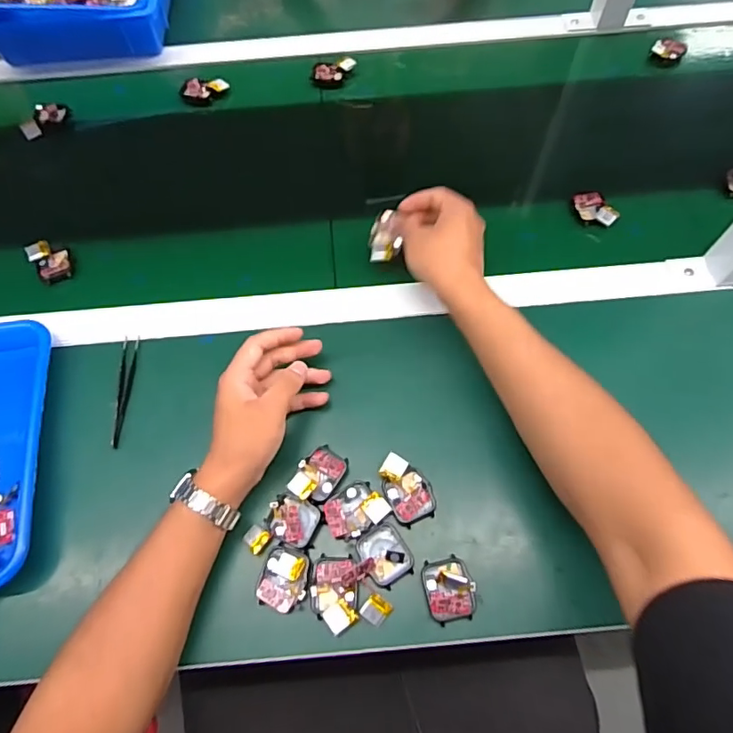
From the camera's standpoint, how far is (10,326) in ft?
1.59

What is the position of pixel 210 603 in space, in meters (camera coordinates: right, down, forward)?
(-0.126, 0.191, 0.413)

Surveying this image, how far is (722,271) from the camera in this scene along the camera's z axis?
51.5 cm

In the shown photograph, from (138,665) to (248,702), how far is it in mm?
319

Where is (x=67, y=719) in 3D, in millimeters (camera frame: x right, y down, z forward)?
(-194, 228, 331)

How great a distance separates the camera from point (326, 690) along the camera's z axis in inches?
23.82

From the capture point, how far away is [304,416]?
1.623 feet

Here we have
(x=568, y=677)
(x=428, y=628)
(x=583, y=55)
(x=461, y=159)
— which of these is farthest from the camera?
(x=461, y=159)

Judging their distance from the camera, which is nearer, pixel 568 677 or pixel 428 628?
pixel 428 628

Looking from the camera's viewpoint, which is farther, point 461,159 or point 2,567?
point 461,159

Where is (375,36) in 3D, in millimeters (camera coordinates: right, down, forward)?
(13, -461, 716)

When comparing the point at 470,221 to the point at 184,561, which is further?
the point at 470,221

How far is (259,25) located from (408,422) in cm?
62.5

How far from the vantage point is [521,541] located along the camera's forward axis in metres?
0.43

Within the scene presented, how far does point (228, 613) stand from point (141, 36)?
717mm

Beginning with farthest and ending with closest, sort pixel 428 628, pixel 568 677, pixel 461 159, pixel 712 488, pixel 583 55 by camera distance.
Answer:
pixel 461 159 → pixel 583 55 → pixel 568 677 → pixel 712 488 → pixel 428 628

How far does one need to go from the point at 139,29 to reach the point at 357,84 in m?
0.33

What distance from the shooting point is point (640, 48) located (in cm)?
67.9

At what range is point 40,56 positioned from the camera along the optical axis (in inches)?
26.97

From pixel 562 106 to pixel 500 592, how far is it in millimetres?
760

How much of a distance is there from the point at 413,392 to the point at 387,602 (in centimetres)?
19.1

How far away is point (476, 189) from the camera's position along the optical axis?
1.21 m

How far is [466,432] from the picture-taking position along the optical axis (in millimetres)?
486
